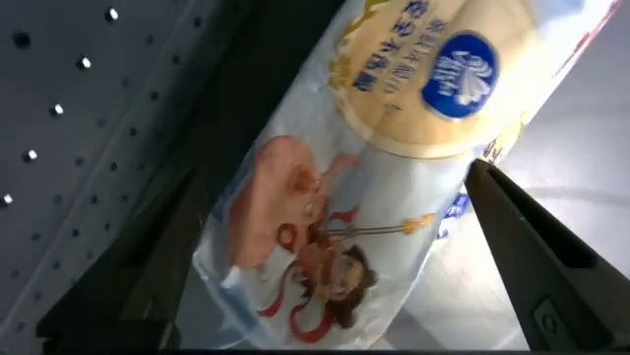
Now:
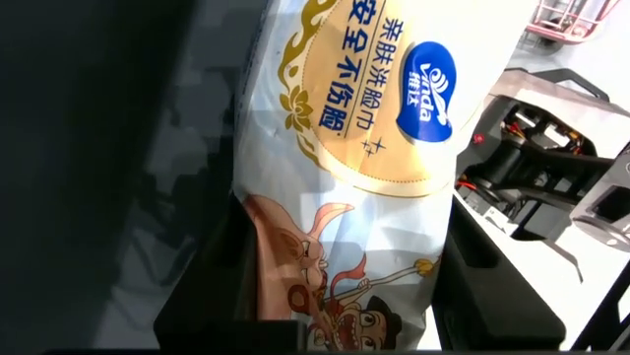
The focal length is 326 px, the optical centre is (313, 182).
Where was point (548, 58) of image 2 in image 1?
out of view
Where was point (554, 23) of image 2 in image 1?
out of view
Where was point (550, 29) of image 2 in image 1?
out of view
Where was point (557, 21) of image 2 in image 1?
out of view
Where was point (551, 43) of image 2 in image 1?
out of view
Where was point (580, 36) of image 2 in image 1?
out of view
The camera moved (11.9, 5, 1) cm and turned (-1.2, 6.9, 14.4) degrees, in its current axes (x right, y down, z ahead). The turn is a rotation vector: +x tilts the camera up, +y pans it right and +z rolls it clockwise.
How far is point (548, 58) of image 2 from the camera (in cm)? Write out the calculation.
In image 1: out of view, so can't triangulate
Depth by eye ≈ 91.7 cm
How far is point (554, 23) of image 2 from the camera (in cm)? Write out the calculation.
In image 1: out of view, so can't triangulate
Depth by eye ≈ 89.5 cm
